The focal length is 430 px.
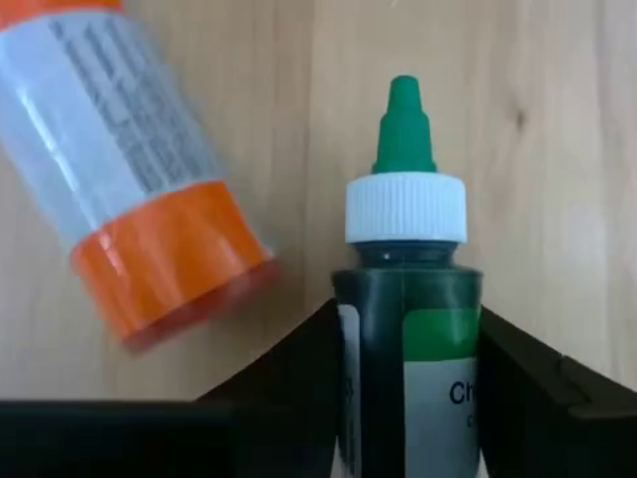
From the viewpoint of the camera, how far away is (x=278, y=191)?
11.6 centimetres

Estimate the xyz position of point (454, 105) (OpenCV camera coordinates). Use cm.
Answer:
(4.1, -4.0, 12.6)

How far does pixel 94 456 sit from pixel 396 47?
0.123 meters

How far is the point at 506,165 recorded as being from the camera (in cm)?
12.6

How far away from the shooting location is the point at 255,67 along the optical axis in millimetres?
119

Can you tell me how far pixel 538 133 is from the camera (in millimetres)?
129

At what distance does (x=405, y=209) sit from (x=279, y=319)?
4.8 centimetres

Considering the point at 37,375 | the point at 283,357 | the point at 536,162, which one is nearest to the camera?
the point at 283,357

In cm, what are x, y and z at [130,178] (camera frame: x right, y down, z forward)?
(-3.2, -1.0, 7.7)

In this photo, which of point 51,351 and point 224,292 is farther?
point 51,351

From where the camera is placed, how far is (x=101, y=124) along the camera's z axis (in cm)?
7.8

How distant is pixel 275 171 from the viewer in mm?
116

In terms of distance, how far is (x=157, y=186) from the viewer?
0.256 feet

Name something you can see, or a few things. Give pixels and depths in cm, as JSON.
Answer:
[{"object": "green dropper bottle", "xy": [405, 252], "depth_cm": 8.4}]

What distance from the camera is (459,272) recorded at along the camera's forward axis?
80 millimetres

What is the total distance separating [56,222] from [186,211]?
0.025 meters

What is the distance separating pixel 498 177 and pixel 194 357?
9.9cm

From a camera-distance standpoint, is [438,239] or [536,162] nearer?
[438,239]
